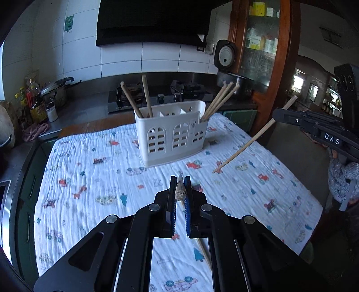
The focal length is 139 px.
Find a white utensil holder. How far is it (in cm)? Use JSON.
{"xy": [172, 135], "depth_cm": 33.0}
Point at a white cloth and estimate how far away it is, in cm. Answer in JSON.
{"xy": [90, 179], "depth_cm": 29.6}
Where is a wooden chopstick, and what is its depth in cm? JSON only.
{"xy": [180, 191], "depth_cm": 10.1}
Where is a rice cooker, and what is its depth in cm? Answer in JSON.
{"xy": [226, 67], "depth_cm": 109.8}
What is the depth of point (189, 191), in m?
0.101
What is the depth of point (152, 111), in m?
0.334
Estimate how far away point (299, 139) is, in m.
1.102
